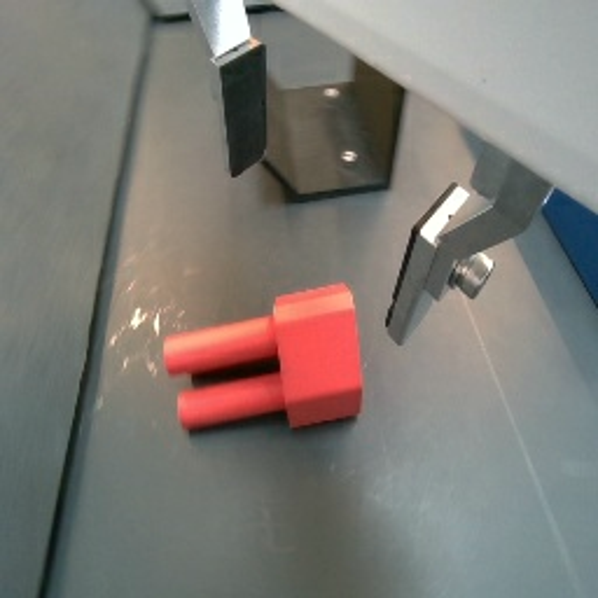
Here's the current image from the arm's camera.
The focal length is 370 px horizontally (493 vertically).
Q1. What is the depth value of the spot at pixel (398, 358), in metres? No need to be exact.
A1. Looks like 0.23 metres.

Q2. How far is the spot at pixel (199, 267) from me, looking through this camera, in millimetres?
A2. I'd estimate 268 millimetres.

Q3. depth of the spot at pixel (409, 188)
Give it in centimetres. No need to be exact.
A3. Its depth is about 30 centimetres.

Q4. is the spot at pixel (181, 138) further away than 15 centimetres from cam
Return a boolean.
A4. True

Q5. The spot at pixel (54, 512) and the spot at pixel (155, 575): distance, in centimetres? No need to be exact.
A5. Best guess: 6 centimetres.

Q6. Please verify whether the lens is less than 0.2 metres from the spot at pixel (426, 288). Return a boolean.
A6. True

